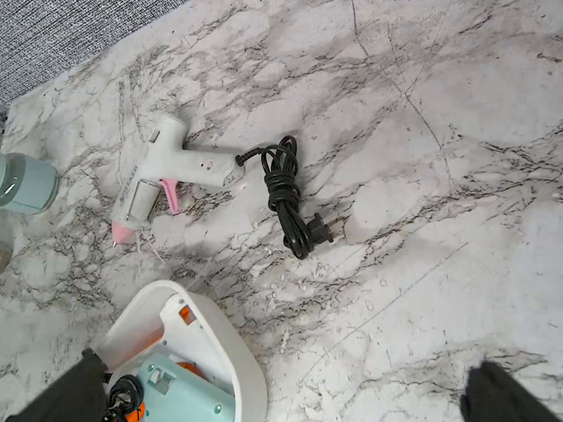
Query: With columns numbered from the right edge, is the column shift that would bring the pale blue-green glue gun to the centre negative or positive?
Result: negative
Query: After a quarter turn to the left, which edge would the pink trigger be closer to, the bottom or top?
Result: bottom
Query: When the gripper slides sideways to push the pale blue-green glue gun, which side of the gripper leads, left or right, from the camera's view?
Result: left
